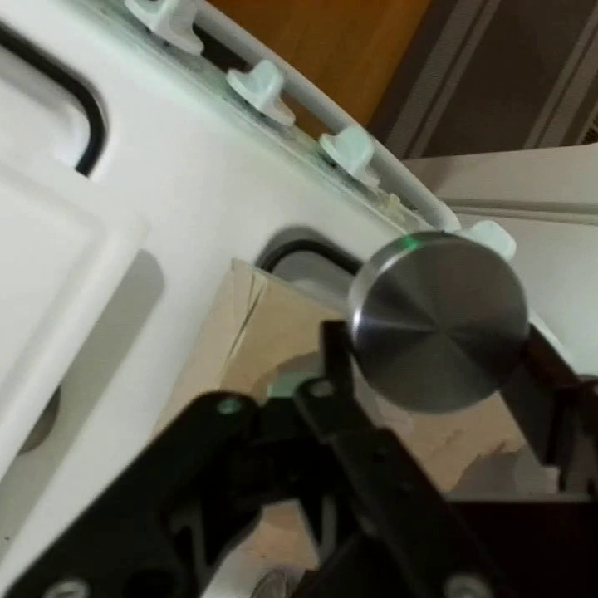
Q1. Let's figure out how wide the round metal lid @ (434, 324) is.
A. 2cm
B. 4cm
C. 1cm
D. 8cm
A1. B.

Q2. The dark curved bar @ (301, 250) vs the longer black handle @ (47, 69), which is nearer the lens?
A. the longer black handle
B. the dark curved bar
A2. A.

